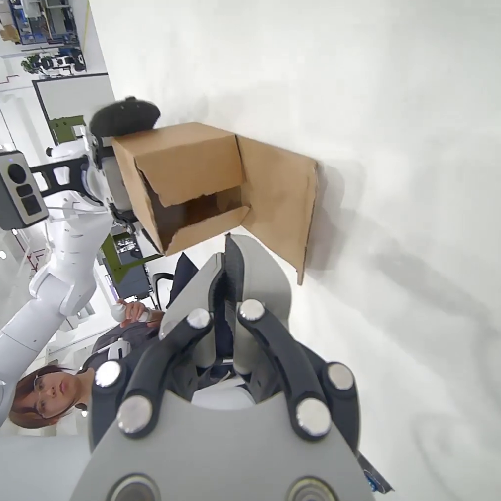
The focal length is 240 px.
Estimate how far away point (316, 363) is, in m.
0.073
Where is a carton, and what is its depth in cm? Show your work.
Location: (195, 182)
Opposite edges: (200, 241), (225, 131)
Apparent size = √((225 − 200)² + (241 − 131)²) = 113 px
Real size ≈ 8.9 cm
Distance from the camera = focal length × real size / apparent size = 240 × 8.9 / 113 = 18.9 cm
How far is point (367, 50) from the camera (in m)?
0.082
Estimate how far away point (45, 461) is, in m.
0.308
